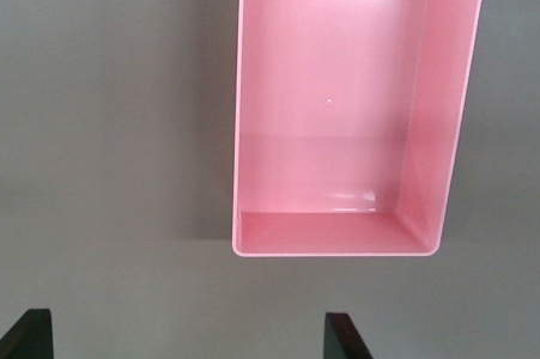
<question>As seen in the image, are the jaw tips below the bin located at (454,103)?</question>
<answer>Yes.</answer>
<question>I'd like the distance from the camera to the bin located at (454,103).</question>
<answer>497 mm.</answer>
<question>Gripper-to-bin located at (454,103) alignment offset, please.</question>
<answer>Right 263 mm / up 74 mm.</answer>
